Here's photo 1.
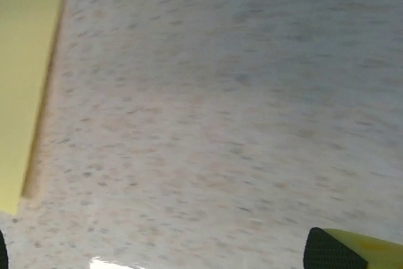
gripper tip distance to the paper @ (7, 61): 199 millimetres
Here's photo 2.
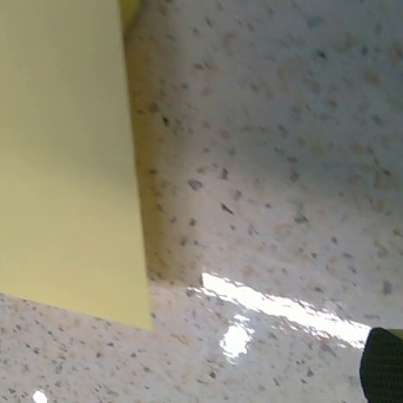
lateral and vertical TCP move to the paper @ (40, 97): 34 millimetres to the left, then 29 millimetres up
